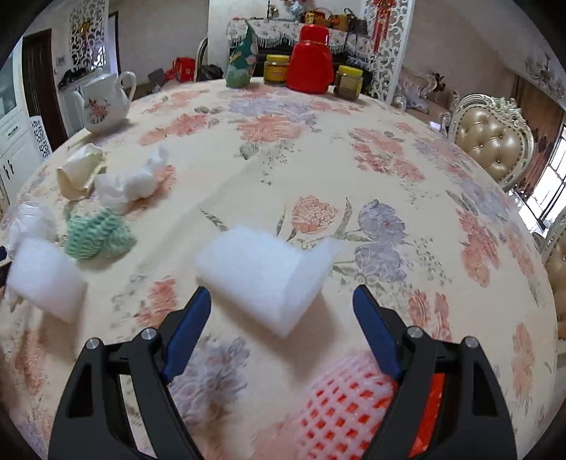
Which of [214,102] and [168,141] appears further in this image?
[214,102]

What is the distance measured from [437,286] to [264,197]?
0.208m

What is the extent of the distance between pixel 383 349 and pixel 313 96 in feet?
2.171

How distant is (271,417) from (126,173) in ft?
1.096

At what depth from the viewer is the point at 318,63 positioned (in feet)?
1.645

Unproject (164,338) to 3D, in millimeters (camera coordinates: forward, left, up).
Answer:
(72, 49, -43)

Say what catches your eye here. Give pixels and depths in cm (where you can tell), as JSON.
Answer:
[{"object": "orange-and-white foam fruit net", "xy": [339, 406]}, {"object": "zigzag cloth", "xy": [95, 237]}, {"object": "red flask", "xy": [311, 59], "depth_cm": 49.7}, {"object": "cup", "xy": [78, 170]}, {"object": "tissue", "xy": [130, 180], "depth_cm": 19.2}]

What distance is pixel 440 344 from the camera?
2.56 inches

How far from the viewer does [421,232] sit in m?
0.223

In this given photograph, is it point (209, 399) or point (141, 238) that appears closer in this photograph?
point (209, 399)

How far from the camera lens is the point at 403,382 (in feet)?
0.160

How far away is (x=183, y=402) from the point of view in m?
0.099

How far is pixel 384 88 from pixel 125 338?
256.0cm

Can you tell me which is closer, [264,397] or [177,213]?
[264,397]

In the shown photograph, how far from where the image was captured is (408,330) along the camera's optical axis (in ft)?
0.237

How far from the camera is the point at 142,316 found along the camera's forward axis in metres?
0.134

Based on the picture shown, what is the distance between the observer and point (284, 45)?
1.629 meters

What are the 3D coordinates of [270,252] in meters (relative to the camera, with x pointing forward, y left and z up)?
(0.142, 0.008, -0.013)
